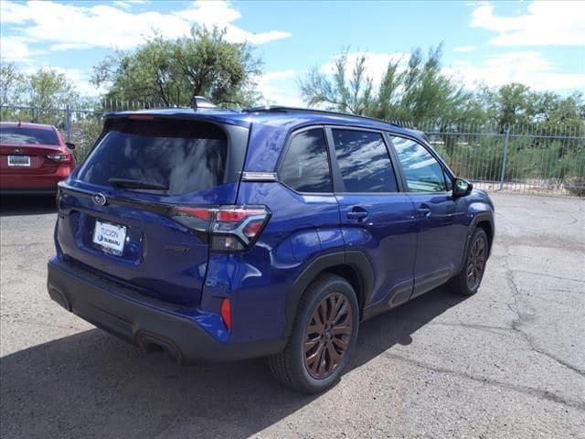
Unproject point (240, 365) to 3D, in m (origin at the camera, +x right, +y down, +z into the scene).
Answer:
(-0.38, 1.06, 3.44)

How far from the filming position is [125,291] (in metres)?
2.72

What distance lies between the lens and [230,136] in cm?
259

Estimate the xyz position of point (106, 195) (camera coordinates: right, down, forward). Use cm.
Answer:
(-111, -15, 283)

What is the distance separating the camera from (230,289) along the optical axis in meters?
2.42

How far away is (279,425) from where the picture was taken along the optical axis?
2.74m

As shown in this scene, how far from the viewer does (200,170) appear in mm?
2562

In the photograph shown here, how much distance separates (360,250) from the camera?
10.3 feet

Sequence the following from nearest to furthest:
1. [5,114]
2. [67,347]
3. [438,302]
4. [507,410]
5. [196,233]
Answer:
[196,233] → [507,410] → [67,347] → [438,302] → [5,114]

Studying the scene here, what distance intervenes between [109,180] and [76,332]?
1.64 meters

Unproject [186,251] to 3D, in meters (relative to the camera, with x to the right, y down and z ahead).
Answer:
(-0.55, 0.16, 2.46)

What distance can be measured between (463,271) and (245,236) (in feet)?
10.8

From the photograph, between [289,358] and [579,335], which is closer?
[289,358]

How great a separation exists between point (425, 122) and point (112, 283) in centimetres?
2207

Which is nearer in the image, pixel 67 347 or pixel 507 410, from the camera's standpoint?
pixel 507 410

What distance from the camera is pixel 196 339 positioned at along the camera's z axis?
7.96 feet

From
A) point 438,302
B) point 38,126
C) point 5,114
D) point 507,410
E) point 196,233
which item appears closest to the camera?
point 196,233

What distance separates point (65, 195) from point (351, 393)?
2332 millimetres

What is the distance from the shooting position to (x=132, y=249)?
106 inches

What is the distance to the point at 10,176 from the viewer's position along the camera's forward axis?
7.93 meters

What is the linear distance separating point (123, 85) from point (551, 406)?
2767cm

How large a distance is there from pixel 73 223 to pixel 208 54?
2333 cm
